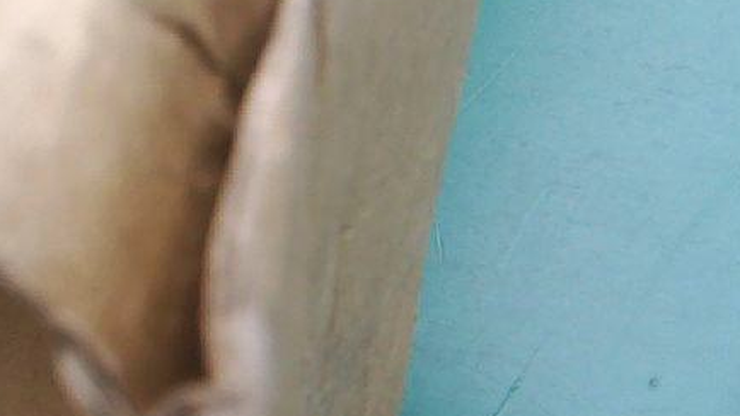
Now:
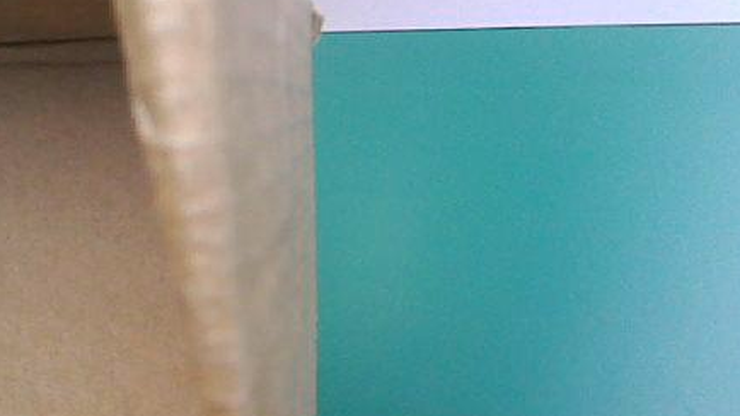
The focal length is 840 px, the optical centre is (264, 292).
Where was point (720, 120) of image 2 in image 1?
out of view
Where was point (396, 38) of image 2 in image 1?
out of view
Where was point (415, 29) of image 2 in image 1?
out of view
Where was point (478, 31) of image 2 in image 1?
out of view
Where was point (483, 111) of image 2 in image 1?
out of view
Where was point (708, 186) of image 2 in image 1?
out of view
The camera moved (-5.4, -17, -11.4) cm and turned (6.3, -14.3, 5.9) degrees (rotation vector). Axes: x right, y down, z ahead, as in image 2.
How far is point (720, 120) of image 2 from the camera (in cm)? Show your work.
In image 1: out of view, so can't triangulate
Depth ≈ 47.7 cm
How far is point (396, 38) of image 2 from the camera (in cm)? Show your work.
In image 1: out of view, so can't triangulate
Depth ≈ 62.7 cm
